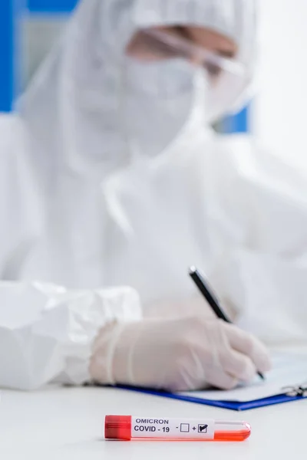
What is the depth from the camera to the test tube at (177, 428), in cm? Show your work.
Edges: (104, 427), (250, 429)
Real size across the line of sight ≈ 9.0 cm
Size in the image = sqrt((250 - 104)^2 + (429 - 427)^2) = 146 px
Focal length ≈ 1370 px
Distance = focal length * real size / size in the image = 1370 * 9.0 / 146 = 84.5 cm
